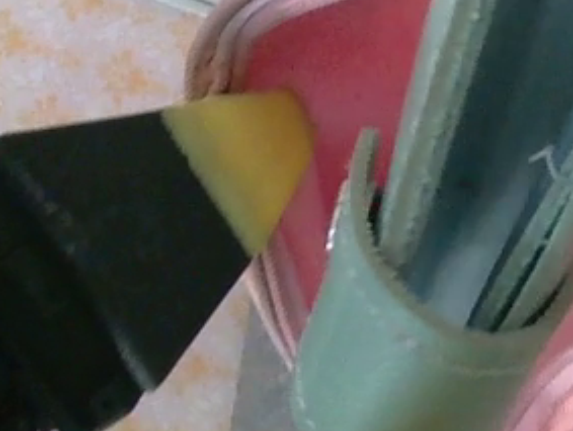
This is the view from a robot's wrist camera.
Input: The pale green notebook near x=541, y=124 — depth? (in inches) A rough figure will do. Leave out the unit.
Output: 3
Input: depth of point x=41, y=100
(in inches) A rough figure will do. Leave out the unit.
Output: 32
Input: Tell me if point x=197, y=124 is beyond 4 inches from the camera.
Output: yes
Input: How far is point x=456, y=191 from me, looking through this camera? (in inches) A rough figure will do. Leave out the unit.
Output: 3
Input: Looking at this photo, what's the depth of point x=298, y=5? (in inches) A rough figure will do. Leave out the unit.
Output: 6
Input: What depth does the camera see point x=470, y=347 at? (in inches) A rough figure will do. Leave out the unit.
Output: 3
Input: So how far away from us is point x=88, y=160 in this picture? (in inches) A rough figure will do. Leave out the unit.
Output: 6
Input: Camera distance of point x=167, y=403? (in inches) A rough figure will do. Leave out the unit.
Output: 32
